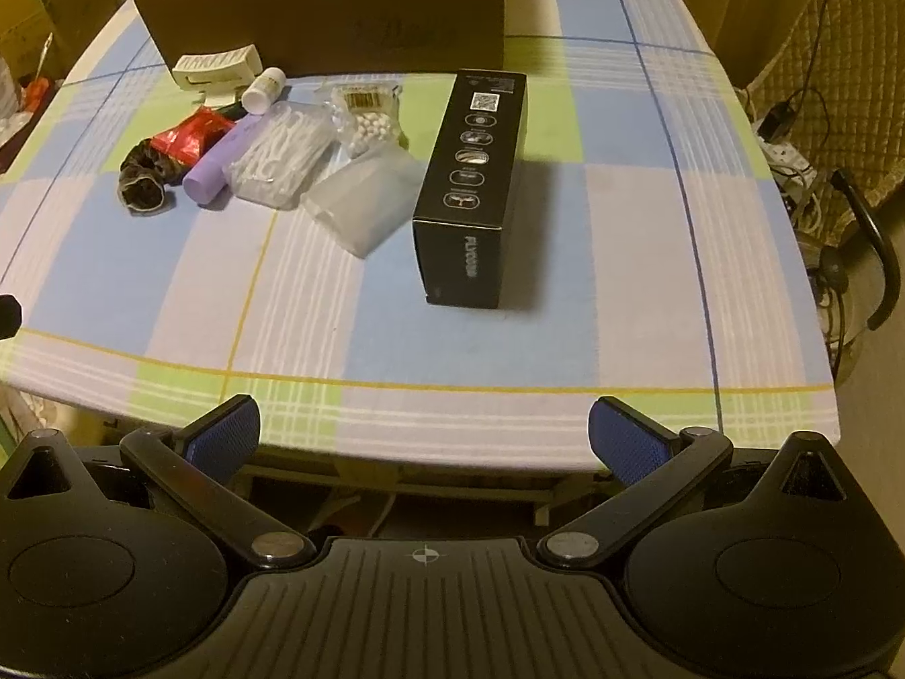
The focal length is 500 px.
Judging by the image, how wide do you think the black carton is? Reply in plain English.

Something like 1.8 in.

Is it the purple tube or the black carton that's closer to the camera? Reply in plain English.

The black carton, by the look of it.

